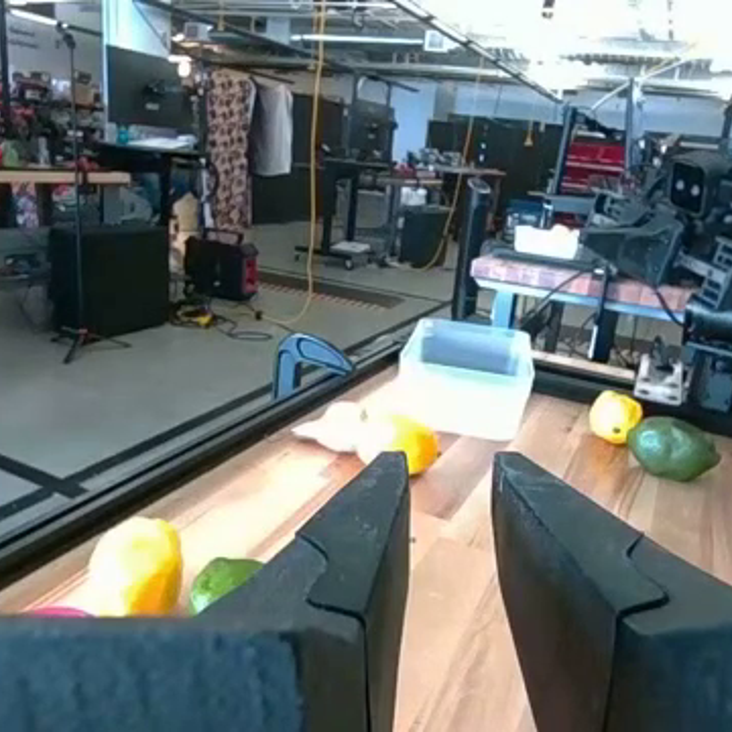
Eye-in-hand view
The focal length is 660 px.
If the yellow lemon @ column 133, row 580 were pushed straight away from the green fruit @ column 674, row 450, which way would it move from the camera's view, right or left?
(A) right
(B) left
B
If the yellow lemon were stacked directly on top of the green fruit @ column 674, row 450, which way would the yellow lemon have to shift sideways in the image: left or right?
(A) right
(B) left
A
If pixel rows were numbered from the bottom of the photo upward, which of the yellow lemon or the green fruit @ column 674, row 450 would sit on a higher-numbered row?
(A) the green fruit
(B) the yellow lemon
A
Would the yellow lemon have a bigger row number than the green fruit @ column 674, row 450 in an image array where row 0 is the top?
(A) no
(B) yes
B
